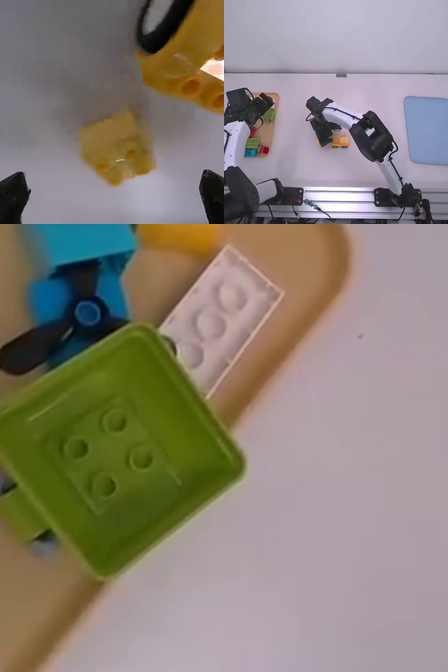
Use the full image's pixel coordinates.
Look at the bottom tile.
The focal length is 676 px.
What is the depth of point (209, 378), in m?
0.274
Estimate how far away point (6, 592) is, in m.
0.238
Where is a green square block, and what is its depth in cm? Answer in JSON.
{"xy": [111, 455], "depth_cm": 23.8}
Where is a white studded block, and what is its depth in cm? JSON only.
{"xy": [219, 323], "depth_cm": 27.8}
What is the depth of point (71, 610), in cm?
24.5
